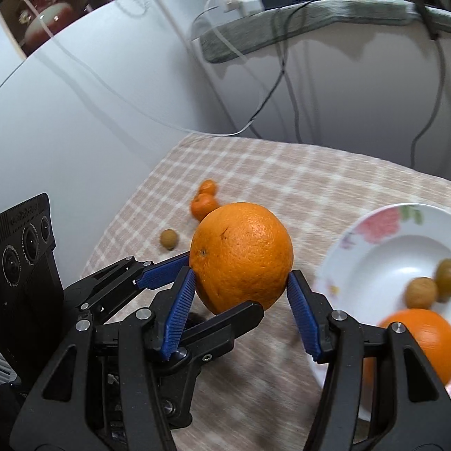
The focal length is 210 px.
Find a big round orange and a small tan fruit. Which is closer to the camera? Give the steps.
Big round orange: at (241, 249), depth ~ 10.7 cm
Small tan fruit: at (168, 237), depth ~ 27.1 cm
Comparison: 10.7 < 27.1
Closer to the camera: big round orange
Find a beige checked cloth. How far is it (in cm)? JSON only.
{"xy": [255, 398], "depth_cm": 13.6}
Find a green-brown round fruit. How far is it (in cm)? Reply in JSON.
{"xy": [413, 296], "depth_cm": 11.4}
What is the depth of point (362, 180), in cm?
21.6
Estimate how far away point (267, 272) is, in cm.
10.5
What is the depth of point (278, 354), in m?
0.155
